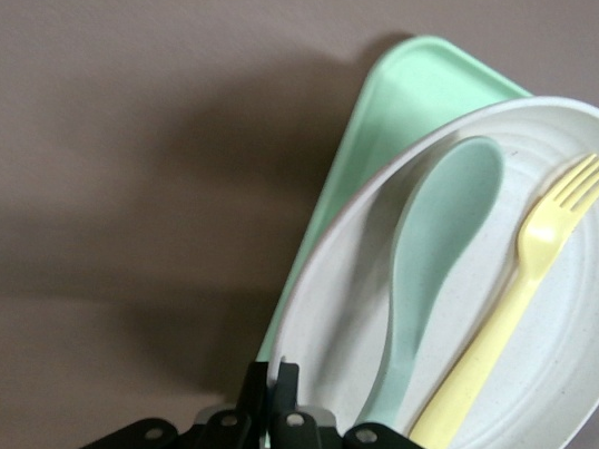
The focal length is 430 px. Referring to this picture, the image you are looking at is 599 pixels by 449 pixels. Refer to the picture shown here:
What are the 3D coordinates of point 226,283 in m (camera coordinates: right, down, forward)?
(-0.040, 0.032, 0.233)

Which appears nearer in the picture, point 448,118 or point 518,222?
point 518,222

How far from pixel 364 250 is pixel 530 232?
81mm

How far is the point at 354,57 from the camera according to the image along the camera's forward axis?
0.718ft

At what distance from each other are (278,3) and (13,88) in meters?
0.114

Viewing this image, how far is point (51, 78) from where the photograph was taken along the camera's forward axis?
17.1 cm

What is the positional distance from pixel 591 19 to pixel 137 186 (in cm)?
28.9

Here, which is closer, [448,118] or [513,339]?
[513,339]

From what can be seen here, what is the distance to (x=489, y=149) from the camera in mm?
149

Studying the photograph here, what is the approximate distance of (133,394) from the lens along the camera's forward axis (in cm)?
23.4

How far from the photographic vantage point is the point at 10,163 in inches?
6.86

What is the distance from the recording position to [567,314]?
21.6cm

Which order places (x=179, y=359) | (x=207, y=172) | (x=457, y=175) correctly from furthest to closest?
(x=179, y=359)
(x=207, y=172)
(x=457, y=175)

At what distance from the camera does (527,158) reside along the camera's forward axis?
173mm

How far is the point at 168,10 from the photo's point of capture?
17.9 centimetres

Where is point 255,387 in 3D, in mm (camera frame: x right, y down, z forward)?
(-14, 53, 139)

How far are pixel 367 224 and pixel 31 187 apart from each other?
0.140 metres

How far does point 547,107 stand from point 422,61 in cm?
9.1

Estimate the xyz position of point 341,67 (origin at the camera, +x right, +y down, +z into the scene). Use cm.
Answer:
(2.1, -7.8, 21.8)

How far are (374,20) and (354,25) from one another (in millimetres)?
11

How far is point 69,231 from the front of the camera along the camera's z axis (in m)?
0.192

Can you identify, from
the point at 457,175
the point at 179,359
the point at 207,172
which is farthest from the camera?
the point at 179,359

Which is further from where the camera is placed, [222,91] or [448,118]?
[448,118]
